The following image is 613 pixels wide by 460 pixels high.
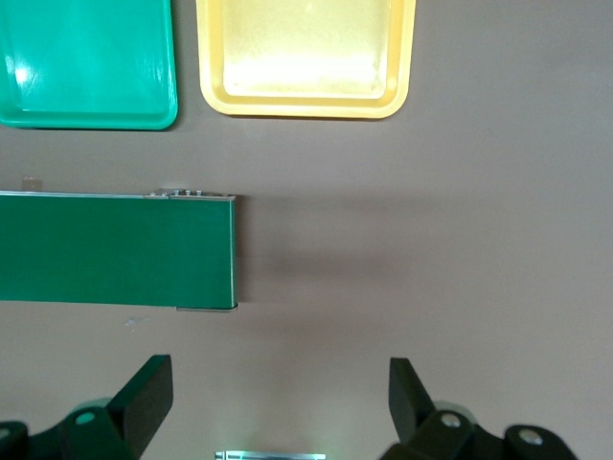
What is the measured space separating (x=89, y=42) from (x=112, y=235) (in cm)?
25.5

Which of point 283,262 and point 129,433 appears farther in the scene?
point 283,262

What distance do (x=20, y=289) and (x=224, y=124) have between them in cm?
35.9

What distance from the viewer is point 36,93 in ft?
1.64

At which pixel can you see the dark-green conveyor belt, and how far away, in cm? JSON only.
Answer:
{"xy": [116, 249], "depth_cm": 48.5}

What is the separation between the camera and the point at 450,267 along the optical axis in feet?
1.83

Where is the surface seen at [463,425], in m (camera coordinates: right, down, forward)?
(0.042, 0.053, 0.101)

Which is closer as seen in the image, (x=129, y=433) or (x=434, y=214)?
(x=129, y=433)

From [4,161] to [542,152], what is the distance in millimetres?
763

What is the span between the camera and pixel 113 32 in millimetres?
479

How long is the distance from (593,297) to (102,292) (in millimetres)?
724

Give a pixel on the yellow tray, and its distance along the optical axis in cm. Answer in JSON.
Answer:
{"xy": [306, 57], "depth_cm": 48.5}

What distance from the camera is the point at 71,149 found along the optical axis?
0.52m

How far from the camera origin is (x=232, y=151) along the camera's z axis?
51.9cm

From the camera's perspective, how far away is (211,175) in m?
0.53

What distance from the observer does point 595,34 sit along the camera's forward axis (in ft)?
1.55

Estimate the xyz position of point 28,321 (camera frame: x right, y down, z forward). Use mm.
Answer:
(-454, 145, 594)

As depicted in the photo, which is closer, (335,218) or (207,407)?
(335,218)

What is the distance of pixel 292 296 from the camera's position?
0.57m
